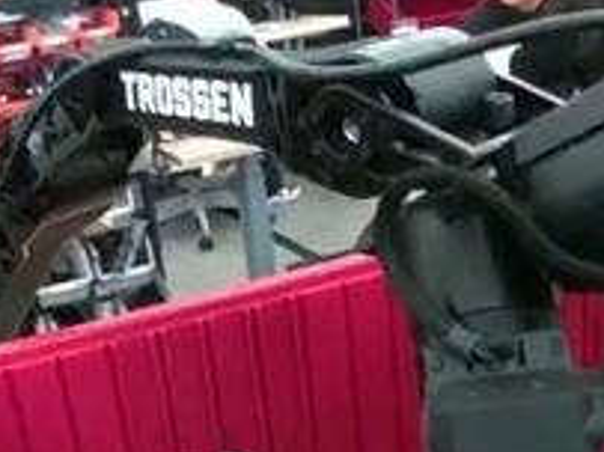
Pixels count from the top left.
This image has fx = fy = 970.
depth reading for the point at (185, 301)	61.9 cm
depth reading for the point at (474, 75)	42.2 cm
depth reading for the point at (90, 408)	58.8 cm
